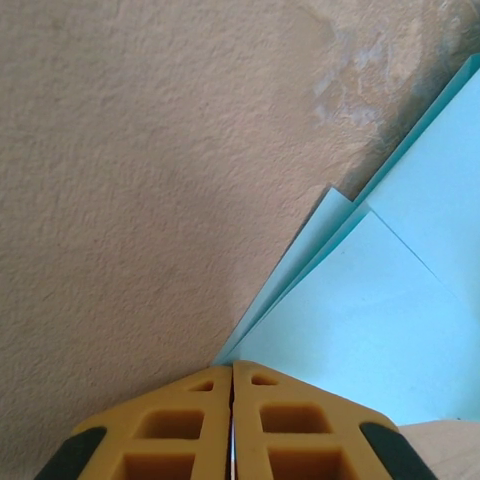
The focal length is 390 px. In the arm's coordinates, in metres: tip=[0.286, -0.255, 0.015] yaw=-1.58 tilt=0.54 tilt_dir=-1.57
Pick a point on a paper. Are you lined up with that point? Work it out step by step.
Paper: at (371, 330)
Where the gripper would land: (228, 378)
Offset right in the picture ≈ 0.042 m
Offset up in the picture ≈ 0.002 m
Picture right, in the arm's axes = (cos(yaw), sin(yaw)) = (cos(-1.58), sin(-1.58)) = (-0.009, -1.000)
Picture up, in the arm's axes = (-sin(yaw), cos(yaw)) = (1.000, -0.009)
Move = offset right × picture right + offset up × picture up = 0.042 × (-0.009, -1.000) + 0.002 × (1.000, -0.009) = (0.002, -0.042) m
New position = tip + move = (0.286, -0.255) + (0.002, -0.042) = (0.288, -0.297) m
Length of the move = √(0.002² + (-0.042)²) = 0.042 m
Lined up (within 0.02 m)? 0.042 ≥ 0.02, so no
